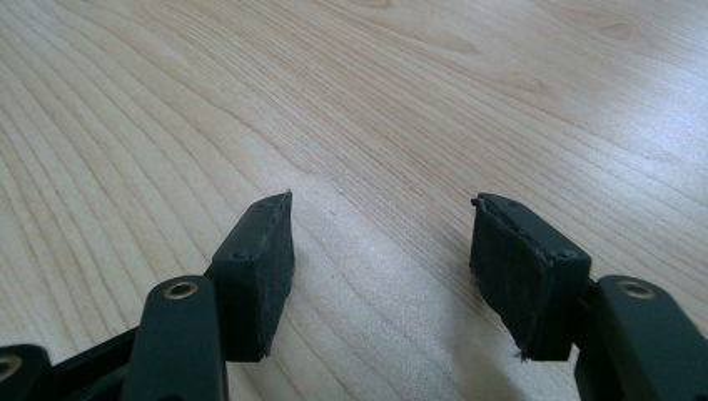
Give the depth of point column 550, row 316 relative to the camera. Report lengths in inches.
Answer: It's 2.6 in away.
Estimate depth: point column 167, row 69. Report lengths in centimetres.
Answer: 15.3 cm or so.
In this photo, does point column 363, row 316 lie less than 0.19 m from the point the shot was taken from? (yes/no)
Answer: Yes.
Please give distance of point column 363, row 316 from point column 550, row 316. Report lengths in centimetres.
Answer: Around 4.9 cm.
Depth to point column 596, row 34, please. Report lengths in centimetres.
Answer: That's 16.4 cm.
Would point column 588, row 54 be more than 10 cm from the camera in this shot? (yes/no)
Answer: Yes.
